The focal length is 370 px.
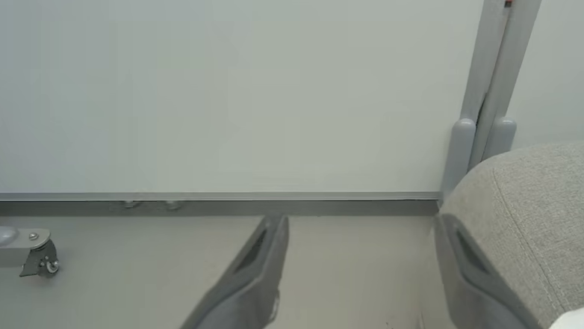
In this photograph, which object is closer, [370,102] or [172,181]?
[370,102]

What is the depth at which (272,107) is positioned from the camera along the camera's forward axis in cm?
61.9

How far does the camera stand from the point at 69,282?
68.9 centimetres

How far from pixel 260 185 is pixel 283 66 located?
0.237m

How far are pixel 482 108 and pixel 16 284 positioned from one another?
871 mm

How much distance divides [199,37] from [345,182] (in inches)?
13.31

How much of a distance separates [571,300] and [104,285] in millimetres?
702

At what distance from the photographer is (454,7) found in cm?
50.3

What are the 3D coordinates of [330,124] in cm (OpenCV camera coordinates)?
(6.6, -6.7, 62.5)

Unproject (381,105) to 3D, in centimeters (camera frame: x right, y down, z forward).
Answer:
(14.6, -9.7, 59.5)

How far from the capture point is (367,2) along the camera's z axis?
514 millimetres

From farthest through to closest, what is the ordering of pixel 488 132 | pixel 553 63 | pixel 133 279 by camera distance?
pixel 133 279, pixel 488 132, pixel 553 63

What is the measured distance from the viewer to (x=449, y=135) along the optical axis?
0.610m

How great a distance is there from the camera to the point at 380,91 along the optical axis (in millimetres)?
582

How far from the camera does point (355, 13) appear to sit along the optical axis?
52.3 cm

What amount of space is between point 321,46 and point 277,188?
280 millimetres

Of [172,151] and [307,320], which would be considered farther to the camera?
[172,151]

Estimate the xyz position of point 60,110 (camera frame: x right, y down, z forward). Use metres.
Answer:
(-0.379, -0.088, 0.667)

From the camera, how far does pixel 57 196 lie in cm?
78.5

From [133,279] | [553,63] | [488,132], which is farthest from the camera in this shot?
[133,279]

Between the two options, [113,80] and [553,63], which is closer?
[553,63]

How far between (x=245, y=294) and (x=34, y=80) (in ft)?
2.292

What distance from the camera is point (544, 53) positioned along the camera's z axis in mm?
520
